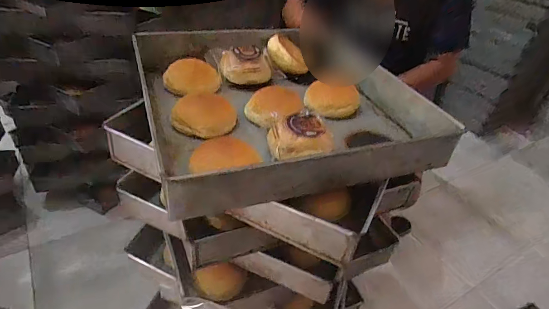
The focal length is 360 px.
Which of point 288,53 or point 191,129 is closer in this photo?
point 191,129

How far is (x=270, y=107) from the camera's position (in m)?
0.56

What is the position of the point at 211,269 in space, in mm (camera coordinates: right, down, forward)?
(-108, 196, 609)

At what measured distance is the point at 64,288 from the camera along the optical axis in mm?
1028

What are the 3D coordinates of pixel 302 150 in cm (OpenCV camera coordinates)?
(3.7, -0.5, 47.0)

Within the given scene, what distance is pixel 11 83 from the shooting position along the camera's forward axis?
1.05 m

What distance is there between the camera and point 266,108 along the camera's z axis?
0.56 m

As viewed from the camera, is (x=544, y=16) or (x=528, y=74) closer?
(x=544, y=16)

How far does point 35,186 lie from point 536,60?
193.8cm

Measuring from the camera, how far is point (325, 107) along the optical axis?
1.988 ft

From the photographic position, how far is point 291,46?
69.8cm

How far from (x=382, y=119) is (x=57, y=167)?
107.5 centimetres

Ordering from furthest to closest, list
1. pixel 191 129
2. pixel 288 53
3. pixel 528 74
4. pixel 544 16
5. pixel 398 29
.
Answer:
pixel 528 74, pixel 544 16, pixel 398 29, pixel 288 53, pixel 191 129

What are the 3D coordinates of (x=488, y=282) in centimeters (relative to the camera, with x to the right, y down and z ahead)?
(70.1, 41.7, 117.1)

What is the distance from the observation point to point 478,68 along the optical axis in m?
1.73

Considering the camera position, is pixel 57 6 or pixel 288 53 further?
pixel 57 6

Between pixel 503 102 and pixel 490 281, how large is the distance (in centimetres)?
88.8

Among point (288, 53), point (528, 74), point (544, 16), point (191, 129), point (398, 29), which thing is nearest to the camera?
point (191, 129)

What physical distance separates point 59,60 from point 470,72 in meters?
1.75

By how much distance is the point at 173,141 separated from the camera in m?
0.52

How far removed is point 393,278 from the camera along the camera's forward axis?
111.3 centimetres

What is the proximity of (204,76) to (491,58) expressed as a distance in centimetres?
154.4

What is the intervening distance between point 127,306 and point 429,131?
94.7 cm
